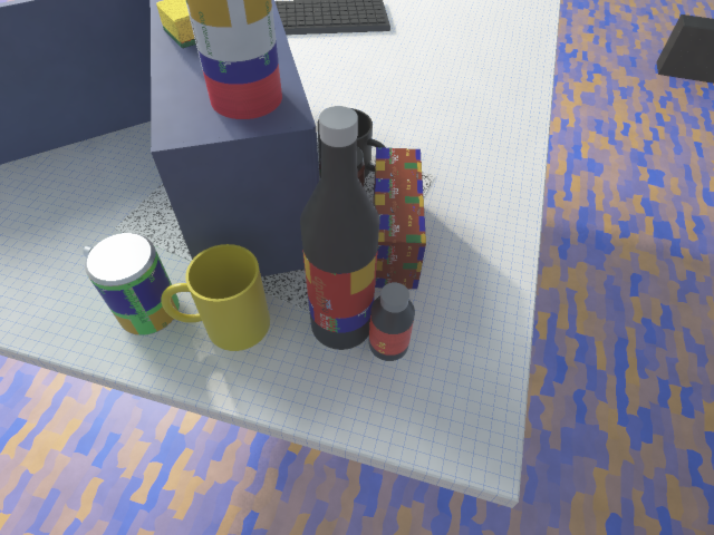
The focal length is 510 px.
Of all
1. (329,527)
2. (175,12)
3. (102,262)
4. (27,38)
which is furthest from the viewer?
(329,527)

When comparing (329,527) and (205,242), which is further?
(329,527)

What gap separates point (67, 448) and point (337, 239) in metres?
1.086

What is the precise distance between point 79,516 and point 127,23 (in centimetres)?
100.2

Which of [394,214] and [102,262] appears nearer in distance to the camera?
[102,262]

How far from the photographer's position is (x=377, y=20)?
107.8 centimetres

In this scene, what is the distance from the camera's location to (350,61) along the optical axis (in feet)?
3.301

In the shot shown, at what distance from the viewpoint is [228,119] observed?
51.9cm

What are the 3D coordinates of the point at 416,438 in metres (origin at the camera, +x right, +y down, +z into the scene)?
(0.064, 0.184, 0.544)

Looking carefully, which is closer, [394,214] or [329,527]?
[394,214]

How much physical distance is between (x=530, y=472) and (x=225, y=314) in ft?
3.056

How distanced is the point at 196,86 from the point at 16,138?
0.418 meters

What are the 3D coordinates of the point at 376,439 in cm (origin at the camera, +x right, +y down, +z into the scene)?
(2.1, 18.4, 54.3)

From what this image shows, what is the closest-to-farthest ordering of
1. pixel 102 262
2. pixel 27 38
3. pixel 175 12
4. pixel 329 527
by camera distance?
1. pixel 102 262
2. pixel 175 12
3. pixel 27 38
4. pixel 329 527

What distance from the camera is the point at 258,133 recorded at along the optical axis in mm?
505

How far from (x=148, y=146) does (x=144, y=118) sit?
0.063 metres

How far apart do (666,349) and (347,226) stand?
50.52 inches

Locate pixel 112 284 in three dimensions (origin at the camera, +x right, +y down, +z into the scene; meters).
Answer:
(-0.257, 0.018, 0.532)

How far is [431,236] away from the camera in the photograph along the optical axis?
0.723m

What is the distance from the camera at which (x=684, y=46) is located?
2.107 meters

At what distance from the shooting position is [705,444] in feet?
3.999

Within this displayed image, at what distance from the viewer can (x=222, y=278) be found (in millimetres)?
609

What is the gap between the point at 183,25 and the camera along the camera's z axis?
1.917 ft
